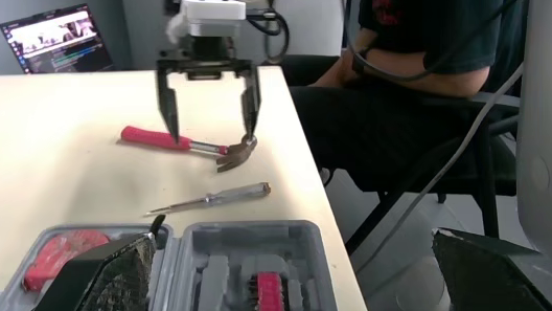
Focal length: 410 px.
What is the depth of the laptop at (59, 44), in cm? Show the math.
Actual size ≈ 19.2 cm
Edge pixels: (14, 55), (101, 35)
Apparent size = sqrt((101 - 14)^2 + (55 - 35)^2) = 89 px
Depth = focal length * actual size / apparent size = 410 * 19.2 / 89 = 88.4 cm
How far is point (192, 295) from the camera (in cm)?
30.4
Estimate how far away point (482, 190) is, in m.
0.866
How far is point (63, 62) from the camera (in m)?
0.922
